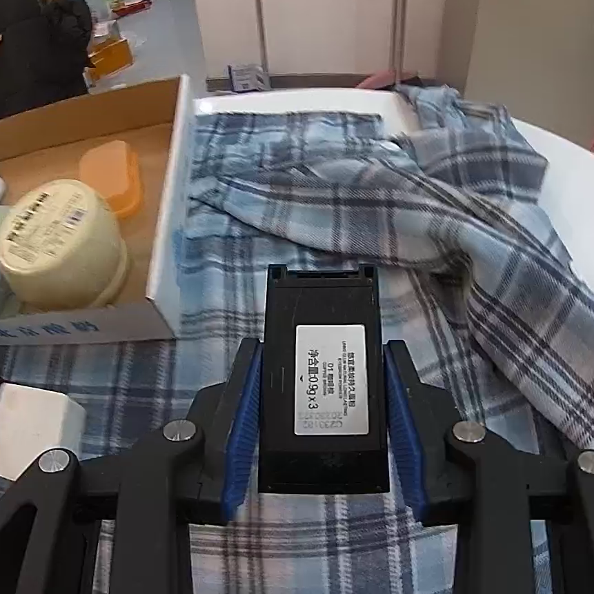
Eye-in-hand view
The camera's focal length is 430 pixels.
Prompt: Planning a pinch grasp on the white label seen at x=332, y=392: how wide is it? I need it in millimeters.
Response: It's about 18 mm across.

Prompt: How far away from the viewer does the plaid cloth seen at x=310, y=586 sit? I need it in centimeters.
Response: Depth: 12.7 cm.

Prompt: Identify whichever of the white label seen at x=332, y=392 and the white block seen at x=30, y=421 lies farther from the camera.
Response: The white block is farther.

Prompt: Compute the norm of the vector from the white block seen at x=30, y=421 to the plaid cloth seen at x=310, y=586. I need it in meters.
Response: Close to 0.142 m.

